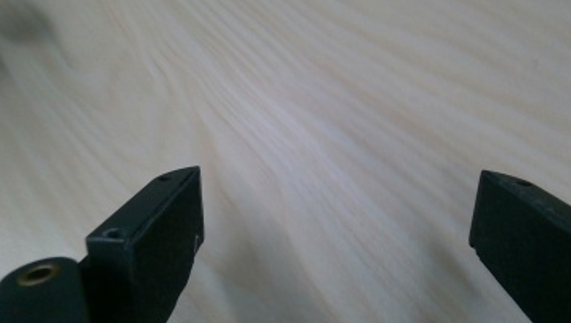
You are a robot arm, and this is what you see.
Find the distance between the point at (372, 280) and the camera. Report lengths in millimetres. about 107 millimetres
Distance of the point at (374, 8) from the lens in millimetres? about 172 millimetres
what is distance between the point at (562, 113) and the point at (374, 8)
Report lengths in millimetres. about 96 millimetres
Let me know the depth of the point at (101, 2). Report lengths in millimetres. about 186 millimetres
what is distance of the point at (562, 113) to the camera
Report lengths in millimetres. about 134 millimetres
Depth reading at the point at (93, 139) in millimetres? about 140 millimetres
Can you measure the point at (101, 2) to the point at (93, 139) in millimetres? about 90 millimetres
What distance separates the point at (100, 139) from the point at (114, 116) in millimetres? about 11 millimetres
